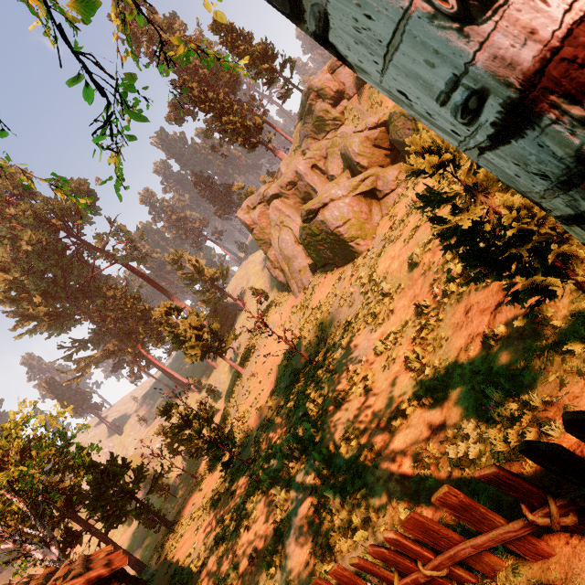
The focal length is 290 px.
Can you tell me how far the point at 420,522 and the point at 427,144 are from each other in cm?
433

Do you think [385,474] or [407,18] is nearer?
[407,18]

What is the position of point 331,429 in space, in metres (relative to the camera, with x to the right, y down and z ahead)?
(1.40, 4.93, 10.55)

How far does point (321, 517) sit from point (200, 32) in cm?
6693

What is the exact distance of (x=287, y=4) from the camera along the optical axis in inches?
39.4

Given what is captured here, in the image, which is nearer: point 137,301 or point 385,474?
point 385,474

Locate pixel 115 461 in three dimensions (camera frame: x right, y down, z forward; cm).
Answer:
(-1346, 1284, 2227)

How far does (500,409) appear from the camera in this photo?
4871 mm

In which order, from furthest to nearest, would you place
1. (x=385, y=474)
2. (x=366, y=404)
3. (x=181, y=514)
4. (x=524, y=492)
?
(x=181, y=514) > (x=366, y=404) > (x=385, y=474) > (x=524, y=492)

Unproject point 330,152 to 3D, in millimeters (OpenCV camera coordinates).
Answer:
(3793, -14031, 29250)

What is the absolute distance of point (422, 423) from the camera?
686cm

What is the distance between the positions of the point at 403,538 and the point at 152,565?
2380 cm

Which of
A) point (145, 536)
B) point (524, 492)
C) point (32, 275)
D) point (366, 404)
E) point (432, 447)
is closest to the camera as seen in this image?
point (524, 492)

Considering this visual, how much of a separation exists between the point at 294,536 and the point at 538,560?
692 cm

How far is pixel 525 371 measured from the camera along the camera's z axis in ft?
16.0

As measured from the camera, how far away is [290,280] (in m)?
30.3

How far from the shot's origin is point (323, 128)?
98.6ft

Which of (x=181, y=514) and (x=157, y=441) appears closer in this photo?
(x=181, y=514)

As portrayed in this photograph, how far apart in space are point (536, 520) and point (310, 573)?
616cm

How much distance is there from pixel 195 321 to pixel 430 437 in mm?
26417

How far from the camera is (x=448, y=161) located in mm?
3361

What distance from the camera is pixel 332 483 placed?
824 centimetres

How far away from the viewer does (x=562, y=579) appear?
2.85 meters
